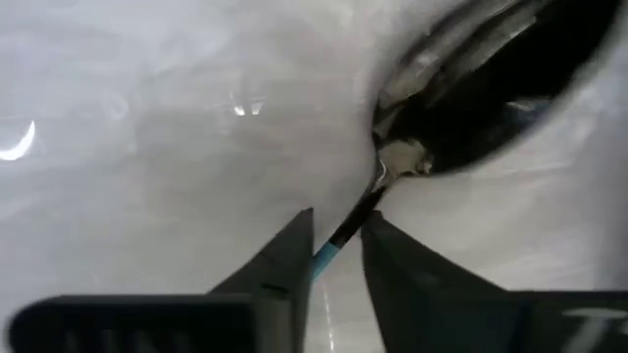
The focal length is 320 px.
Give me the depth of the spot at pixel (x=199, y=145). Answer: 9.1 centimeters
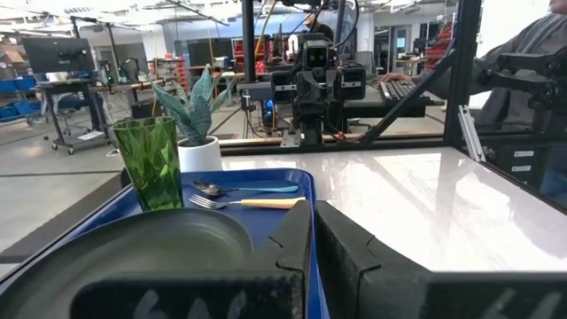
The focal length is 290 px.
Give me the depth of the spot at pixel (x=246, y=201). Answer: 41.8 centimeters
